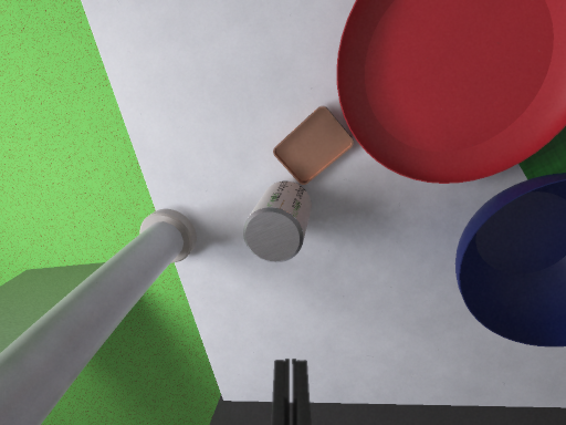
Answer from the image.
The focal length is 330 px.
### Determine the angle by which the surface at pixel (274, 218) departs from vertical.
Around 89 degrees

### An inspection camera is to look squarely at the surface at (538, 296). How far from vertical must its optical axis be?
Around 52 degrees

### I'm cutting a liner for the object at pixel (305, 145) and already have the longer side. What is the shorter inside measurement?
Around 6.3 centimetres

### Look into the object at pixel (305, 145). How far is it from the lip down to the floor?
Around 1.0 centimetres

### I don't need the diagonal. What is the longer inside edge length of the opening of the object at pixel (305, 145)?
Around 8.9 centimetres

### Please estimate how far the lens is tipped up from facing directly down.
Around 25 degrees

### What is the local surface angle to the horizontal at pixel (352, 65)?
Around 30 degrees

